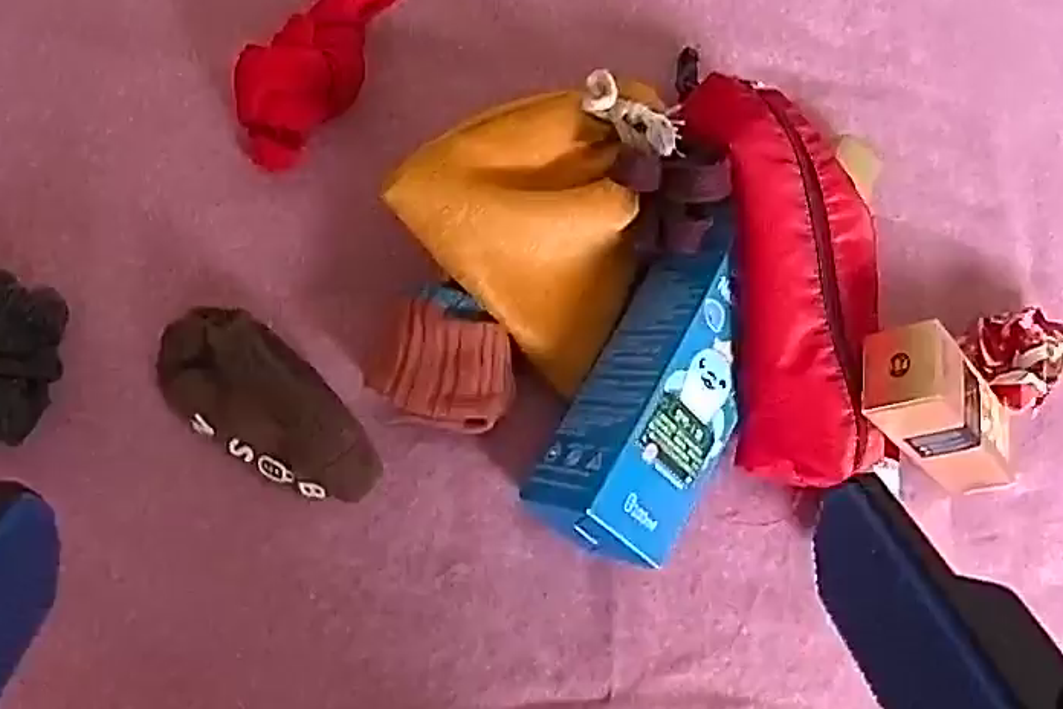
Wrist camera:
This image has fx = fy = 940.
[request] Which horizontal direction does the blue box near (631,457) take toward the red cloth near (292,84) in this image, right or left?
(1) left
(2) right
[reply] (1) left
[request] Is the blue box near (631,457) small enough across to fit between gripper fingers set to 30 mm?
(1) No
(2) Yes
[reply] (1) No
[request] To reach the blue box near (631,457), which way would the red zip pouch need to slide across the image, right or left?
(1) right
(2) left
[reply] (2) left
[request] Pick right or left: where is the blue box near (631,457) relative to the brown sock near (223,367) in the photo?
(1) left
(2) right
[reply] (2) right
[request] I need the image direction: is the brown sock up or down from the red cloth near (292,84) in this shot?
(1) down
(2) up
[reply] (1) down
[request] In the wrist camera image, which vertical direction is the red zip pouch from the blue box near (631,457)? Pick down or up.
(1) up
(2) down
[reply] (1) up
